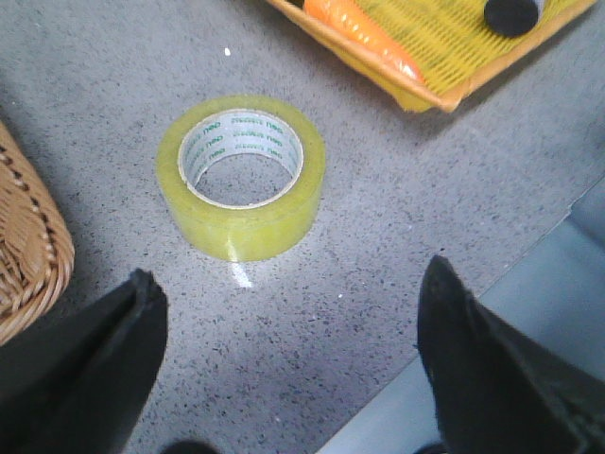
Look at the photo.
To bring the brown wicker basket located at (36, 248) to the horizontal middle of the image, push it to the right.
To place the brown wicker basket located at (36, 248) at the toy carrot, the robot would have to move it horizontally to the right in the image.
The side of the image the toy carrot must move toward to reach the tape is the left.
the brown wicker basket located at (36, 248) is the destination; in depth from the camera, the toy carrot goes closer
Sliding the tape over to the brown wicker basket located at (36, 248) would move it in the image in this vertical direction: down.
